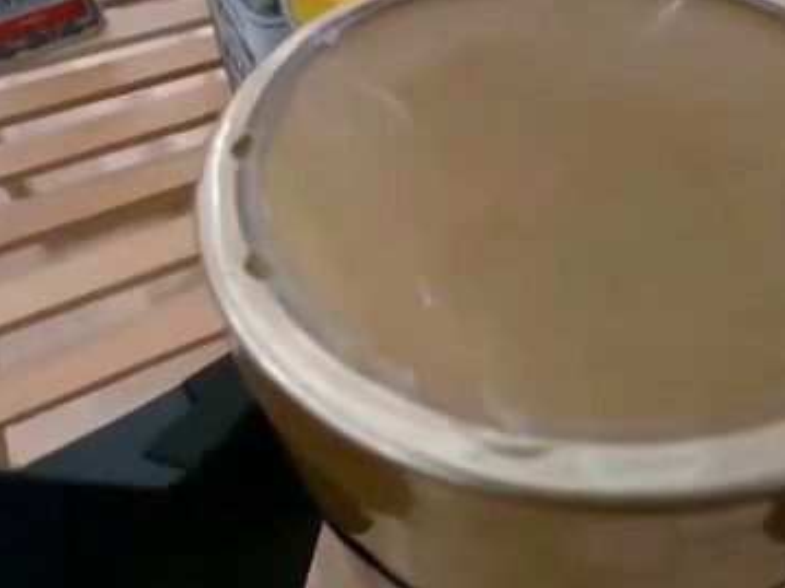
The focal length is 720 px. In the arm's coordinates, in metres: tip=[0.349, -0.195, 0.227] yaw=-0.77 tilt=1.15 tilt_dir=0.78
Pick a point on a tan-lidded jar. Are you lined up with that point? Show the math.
Tan-lidded jar: pixel (606, 234)
Going straight down, the gripper lands at: (551, 334)
Offset right in the picture ≈ 0.001 m
Offset up in the picture ≈ -0.010 m, ignoring height (the point only appears above the landing spot because of the viewpoint)
Picture right, in the arm's axes = (cos(yaw), sin(yaw)) = (cos(-0.77), sin(-0.77)) = (0.718, -0.696)
Picture up, in the arm's axes = (-sin(yaw), cos(yaw)) = (0.696, 0.718)
Move = offset right × picture right + offset up × picture up = 0.001 × (0.718, -0.696) + (-0.010) × (0.696, 0.718) = (-0.006, -0.008) m
Goal = tip + move = (0.349, -0.195) + (-0.006, -0.008) = (0.343, -0.203) m
Distance to move = √((-0.006)² + (-0.008)²) = 0.010 m
Lined up (within 0.02 m)? 0.010 < 0.02, so yes
